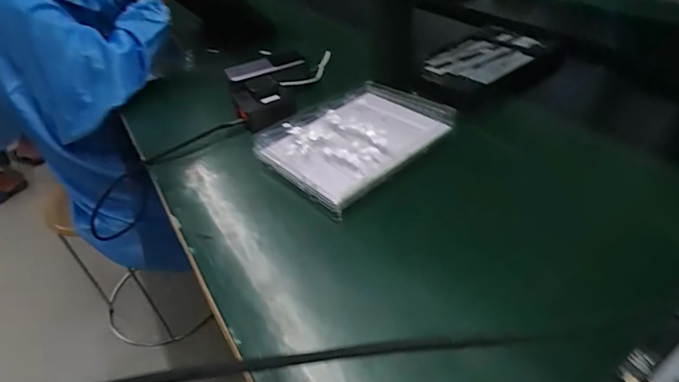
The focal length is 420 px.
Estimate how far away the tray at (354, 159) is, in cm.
55.1
